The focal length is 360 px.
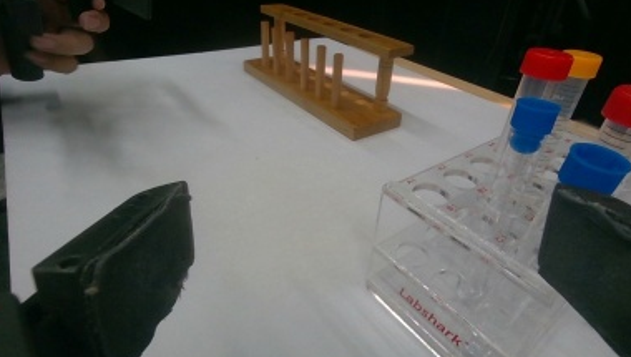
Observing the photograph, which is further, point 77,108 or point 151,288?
point 77,108

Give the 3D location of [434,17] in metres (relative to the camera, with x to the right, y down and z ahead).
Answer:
(0.480, -0.651, 1.431)

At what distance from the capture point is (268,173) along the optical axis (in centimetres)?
30.1

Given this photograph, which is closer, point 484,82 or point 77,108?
point 77,108

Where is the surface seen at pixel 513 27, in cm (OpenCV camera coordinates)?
(80.5, -61.3, 142.2)

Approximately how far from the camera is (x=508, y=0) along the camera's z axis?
4.329 feet

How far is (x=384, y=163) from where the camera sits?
0.322 meters

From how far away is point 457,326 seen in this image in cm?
15.8

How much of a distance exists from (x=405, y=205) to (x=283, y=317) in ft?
0.290

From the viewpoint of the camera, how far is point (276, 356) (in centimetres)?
17.3

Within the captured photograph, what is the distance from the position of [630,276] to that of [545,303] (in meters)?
0.067

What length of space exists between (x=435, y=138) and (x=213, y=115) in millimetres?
236

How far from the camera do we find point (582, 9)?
4.435 feet

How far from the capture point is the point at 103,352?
0.192ft

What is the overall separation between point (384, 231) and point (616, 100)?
0.108 metres

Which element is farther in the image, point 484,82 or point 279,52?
point 484,82

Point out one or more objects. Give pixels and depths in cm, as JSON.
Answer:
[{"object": "blue-capped tube", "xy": [532, 122], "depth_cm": 13.7}, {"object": "rack", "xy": [465, 283], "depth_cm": 14.9}, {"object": "red-capped tube", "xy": [547, 63], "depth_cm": 16.4}]

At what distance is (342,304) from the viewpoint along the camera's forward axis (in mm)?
197
